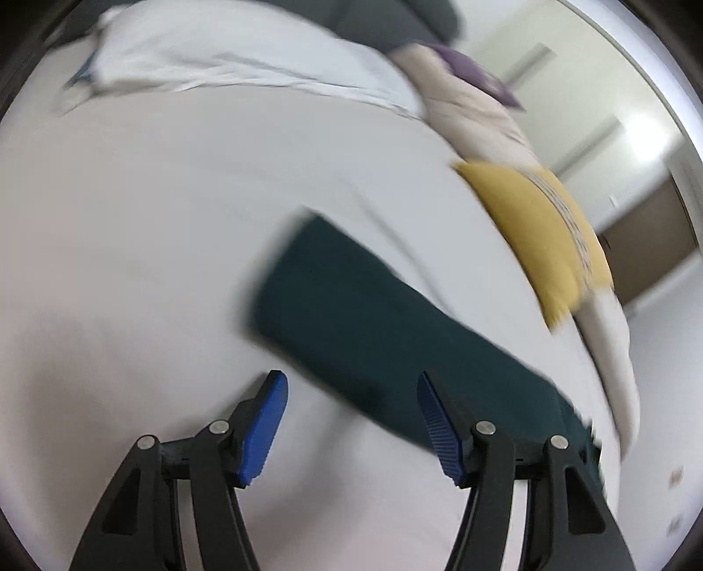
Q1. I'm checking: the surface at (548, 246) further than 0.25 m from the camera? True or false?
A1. true

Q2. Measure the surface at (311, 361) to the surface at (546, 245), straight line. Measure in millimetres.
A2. 562 mm

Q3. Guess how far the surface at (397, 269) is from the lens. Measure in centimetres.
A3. 22.2 cm

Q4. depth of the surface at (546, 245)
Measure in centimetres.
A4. 45.7 cm

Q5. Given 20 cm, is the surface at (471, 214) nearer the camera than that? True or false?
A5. false

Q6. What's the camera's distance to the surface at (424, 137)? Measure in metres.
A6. 0.585 m

